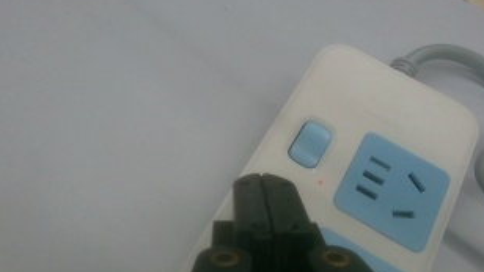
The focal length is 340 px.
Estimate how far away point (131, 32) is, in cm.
17.0
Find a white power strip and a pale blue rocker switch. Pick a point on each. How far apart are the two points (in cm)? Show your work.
White power strip: pixel (370, 150), depth ≈ 12.5 cm
Pale blue rocker switch: pixel (311, 143), depth ≈ 12.4 cm
Gap in the image plane ≈ 2.2 cm
Depth gap = 12.5 - 12.4 = 0.1 cm
Distance = √(gap in the image plane² + depth gap²) = √(2.2² + 0.1²) = 2.2 cm
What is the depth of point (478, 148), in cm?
16.4
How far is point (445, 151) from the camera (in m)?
0.127
